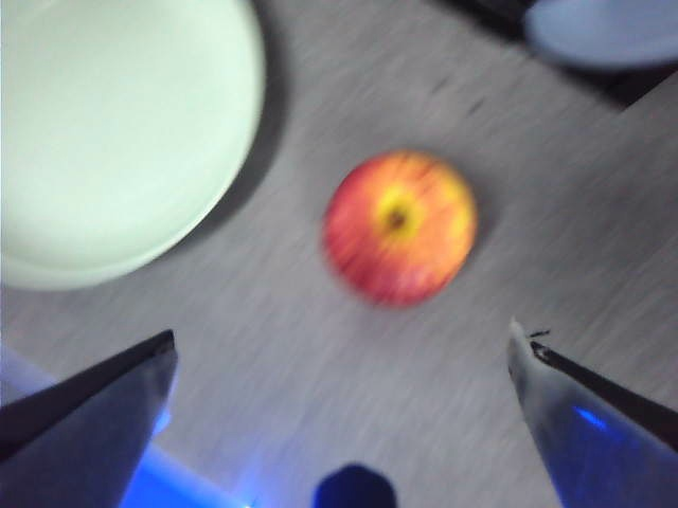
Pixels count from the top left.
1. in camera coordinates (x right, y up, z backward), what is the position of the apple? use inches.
(0.9, 0.6, -8.4)
